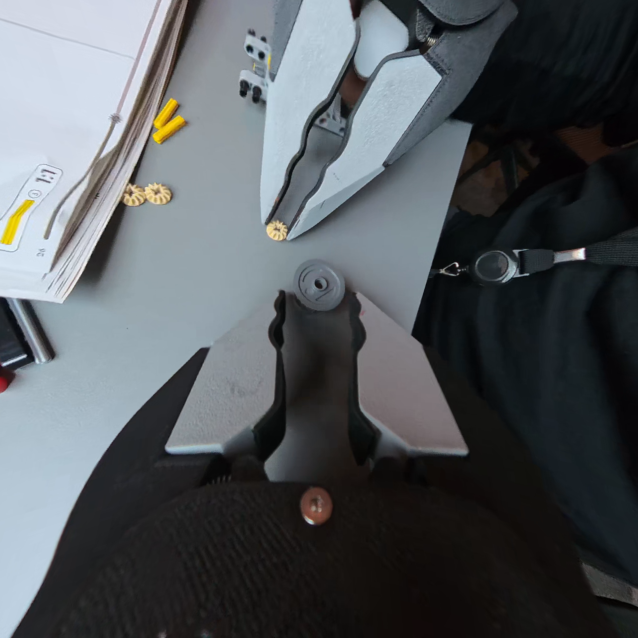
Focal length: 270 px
Is it the surface at column 275, row 301 or the surface at column 484, row 214 that's closer to the camera?
A) the surface at column 275, row 301 B) the surface at column 484, row 214
Answer: A)
how far the surface at column 193, row 145 from the surface at column 275, row 301
A) 124mm B) 179mm
Answer: A)
Camera distance of the surface at column 156, row 283?
A) 409mm B) 239mm C) 140mm
Answer: C)
Guess how far the surface at column 37, row 470 is from the lens.
A) 272mm B) 172mm C) 109mm D) 430mm
Answer: C)
How far back from the lens is the surface at column 11, row 377?
A) 77mm B) 113mm
Answer: B)
